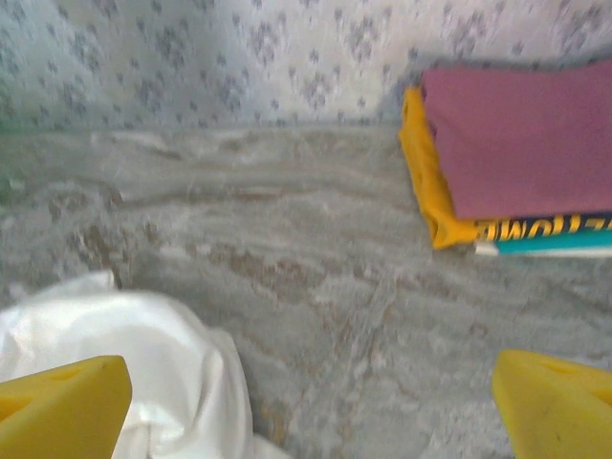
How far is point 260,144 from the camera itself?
47.8cm

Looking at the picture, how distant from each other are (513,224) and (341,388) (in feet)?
0.667

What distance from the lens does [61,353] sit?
27.6 cm

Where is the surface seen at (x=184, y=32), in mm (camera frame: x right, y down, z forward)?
(-146, -233, 438)

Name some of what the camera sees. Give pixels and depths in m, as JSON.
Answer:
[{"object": "white shirt", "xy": [144, 330], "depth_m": 0.285}]

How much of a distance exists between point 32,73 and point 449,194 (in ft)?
1.818

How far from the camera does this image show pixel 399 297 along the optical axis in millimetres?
331

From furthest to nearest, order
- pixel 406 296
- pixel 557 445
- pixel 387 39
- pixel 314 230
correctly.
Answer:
1. pixel 387 39
2. pixel 314 230
3. pixel 406 296
4. pixel 557 445

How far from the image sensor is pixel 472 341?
0.302m

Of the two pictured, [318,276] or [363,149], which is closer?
[318,276]

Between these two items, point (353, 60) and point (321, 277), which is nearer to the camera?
point (321, 277)

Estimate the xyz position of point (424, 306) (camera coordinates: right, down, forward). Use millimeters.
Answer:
(102, 67, 324)

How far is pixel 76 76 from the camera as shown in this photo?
0.496 meters

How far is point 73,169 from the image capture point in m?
0.480

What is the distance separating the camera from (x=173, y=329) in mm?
285

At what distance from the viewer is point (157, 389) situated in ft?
0.850

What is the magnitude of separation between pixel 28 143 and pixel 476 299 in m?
0.607
